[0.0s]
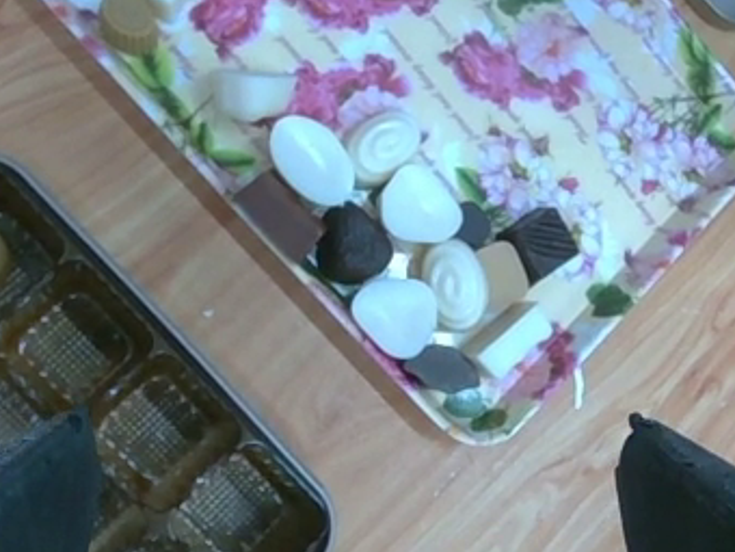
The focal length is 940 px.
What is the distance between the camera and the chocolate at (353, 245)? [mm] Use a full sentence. From the lens, the chocolate at (353, 245) is about 372 millimetres away.
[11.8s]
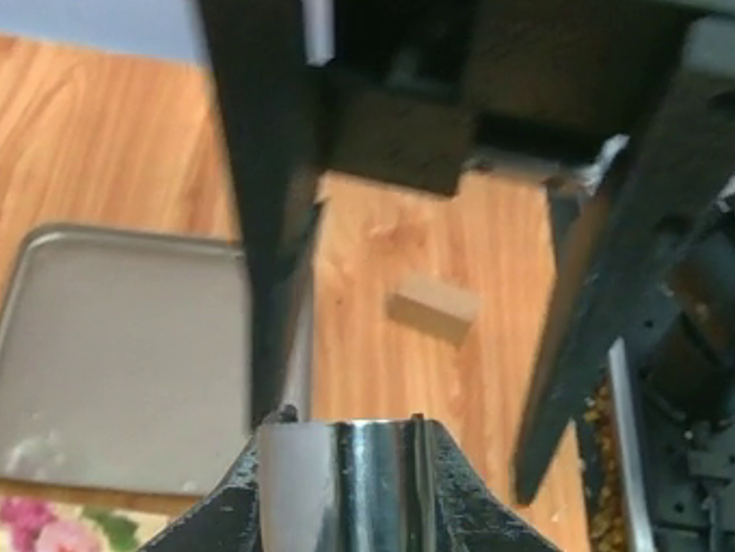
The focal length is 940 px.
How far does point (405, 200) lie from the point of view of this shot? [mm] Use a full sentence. In this image, the depth of point (405, 200) is roughly 686 millimetres.
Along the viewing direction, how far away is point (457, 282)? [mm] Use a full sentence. The photo places point (457, 282) at a depth of 640 millimetres.
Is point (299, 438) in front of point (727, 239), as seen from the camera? Yes.
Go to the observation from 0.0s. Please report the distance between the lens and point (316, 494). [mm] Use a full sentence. From where the picture was taken, point (316, 494) is about 325 millimetres away.
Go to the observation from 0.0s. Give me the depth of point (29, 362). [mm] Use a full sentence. Seen from the camera, point (29, 362) lies at a depth of 342 millimetres.
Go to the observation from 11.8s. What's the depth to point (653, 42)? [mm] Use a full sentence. The distance from the camera to point (653, 42) comes out to 181 millimetres.
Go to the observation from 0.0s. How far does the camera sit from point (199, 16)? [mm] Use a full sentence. The camera is separated from point (199, 16) by 385 millimetres.
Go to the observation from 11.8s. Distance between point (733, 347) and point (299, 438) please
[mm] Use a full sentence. The distance separating point (733, 347) and point (299, 438) is roughly 453 millimetres.
